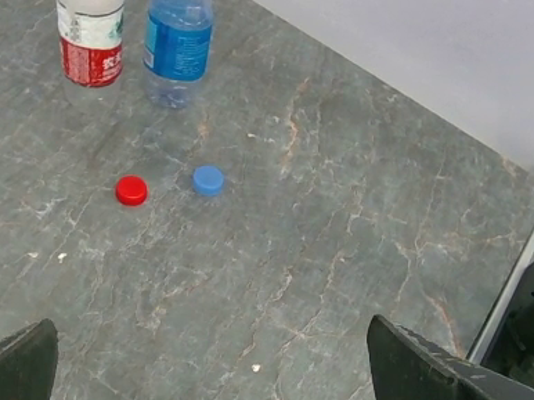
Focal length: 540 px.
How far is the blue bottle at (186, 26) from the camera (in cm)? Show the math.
Real size ~ 6.7 cm
Opposite edges: (147, 22), (211, 29)
Apparent size = sqrt((211 - 147)**2 + (29 - 22)**2) = 64 px
Distance = focal length * real size / apparent size = 540 * 6.7 / 64 = 56.5 cm
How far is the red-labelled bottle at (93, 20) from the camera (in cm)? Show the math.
Real size ~ 6.0 cm
Opposite edges: (58, 20), (122, 20)
Apparent size = 122 - 58 = 64 px
Distance = focal length * real size / apparent size = 540 * 6.0 / 64 = 50.6 cm
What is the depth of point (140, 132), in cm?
60.3
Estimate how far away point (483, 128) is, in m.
0.76
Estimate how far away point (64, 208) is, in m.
0.53
